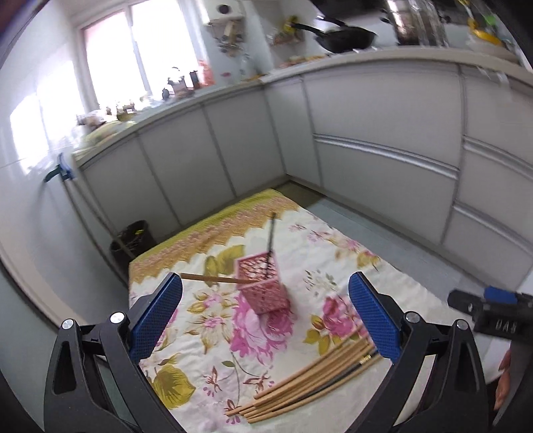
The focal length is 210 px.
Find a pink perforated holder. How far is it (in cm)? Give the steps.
Pixel: (265, 295)
Endpoints: (238, 289), (279, 278)
Apparent span = √((279 − 238)² + (289 − 278)²) = 42 px
True span ≈ 7.0 cm
Depth = focal length × true span ÷ apparent span = 210 × 7.0 ÷ 42 = 35.0 cm
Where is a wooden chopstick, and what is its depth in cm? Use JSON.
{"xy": [232, 280], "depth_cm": 32.0}
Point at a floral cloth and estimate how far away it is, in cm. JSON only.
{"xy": [217, 354], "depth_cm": 31.8}
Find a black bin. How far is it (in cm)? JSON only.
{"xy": [145, 241], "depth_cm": 86.3}
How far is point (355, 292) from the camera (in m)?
0.099
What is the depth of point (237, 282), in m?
0.329
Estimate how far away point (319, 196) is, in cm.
125.5
